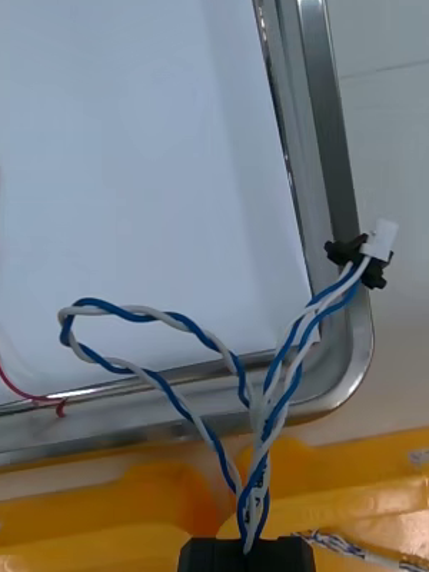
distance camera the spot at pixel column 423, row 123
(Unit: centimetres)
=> About 25.5 centimetres.
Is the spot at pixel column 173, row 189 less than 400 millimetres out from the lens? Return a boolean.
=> True
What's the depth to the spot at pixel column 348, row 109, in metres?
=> About 0.255 metres.
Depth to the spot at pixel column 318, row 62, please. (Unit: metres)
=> About 0.220 metres.
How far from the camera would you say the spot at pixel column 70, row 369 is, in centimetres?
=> About 28.7 centimetres.
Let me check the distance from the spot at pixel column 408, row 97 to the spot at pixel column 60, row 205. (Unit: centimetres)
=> About 16.9 centimetres.
